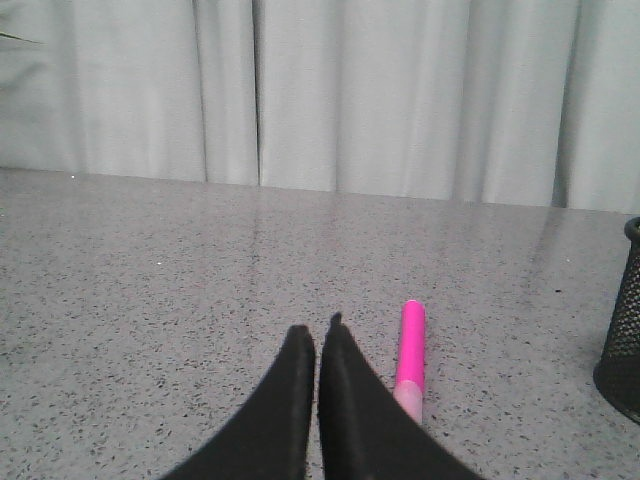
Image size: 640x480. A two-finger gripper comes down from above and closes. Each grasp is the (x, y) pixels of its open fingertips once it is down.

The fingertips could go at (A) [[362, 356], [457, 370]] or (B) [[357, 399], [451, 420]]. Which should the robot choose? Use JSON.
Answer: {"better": "A", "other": "off_balance"}

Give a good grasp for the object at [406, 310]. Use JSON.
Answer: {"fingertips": [[379, 352], [441, 363]]}

